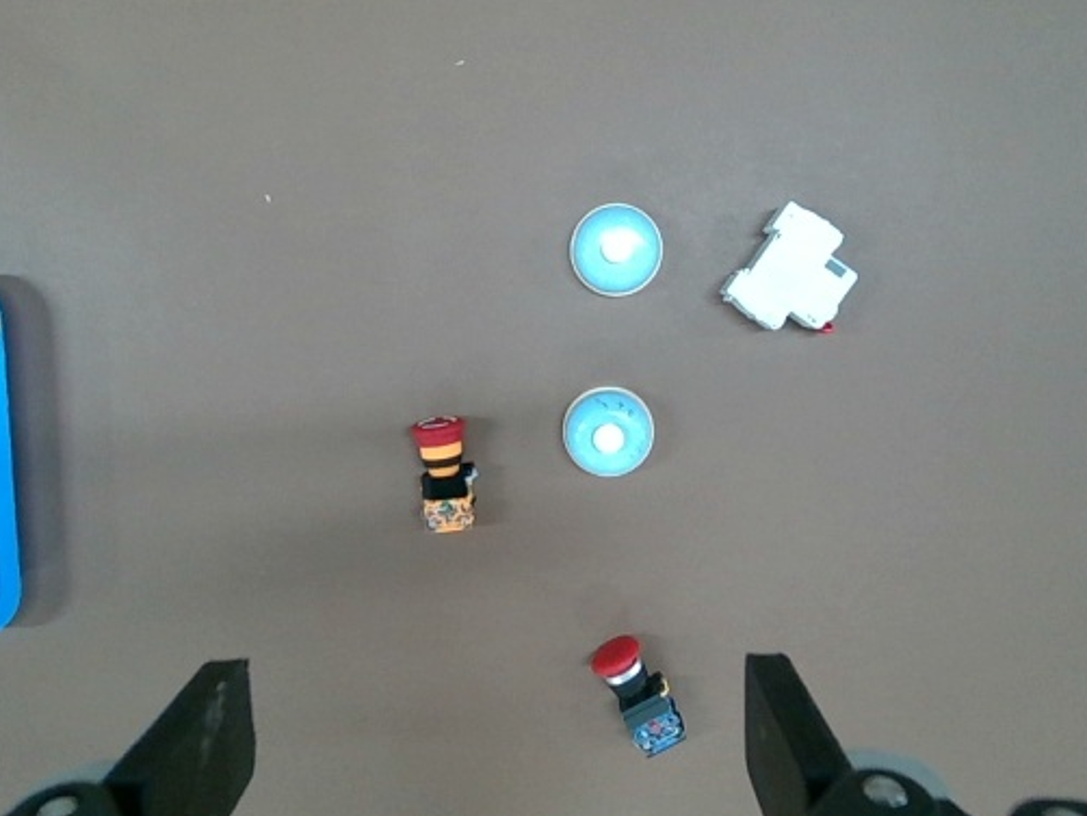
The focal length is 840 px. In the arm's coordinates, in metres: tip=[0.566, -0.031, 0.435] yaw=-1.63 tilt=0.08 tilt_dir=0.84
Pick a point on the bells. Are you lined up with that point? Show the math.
Bells: at (607, 431)
Spot straight below the gripper: (572, 414)
Gap right in the picture ~ 0.025 m
Gap up in the picture ~ -0.011 m
Picture right, in the arm's axes = (cos(yaw), sin(yaw)) = (cos(-1.63), sin(-1.63)) = (-0.059, -0.998)
Picture up, in the arm's axes = (-sin(yaw), cos(yaw)) = (0.998, -0.059)
Move = gap right * picture right + gap up * picture up = 0.025 * (-0.059, -0.998) + (-0.011) * (0.998, -0.059) = (-0.012, -0.024) m
New position = tip + move = (0.566, -0.031) + (-0.012, -0.024) = (0.554, -0.055) m
Length of the move = sqrt((-0.012)**2 + (-0.024)**2) = 0.027 m
Lined up (within 0.02 m)? 0.027 >= 0.02, so no
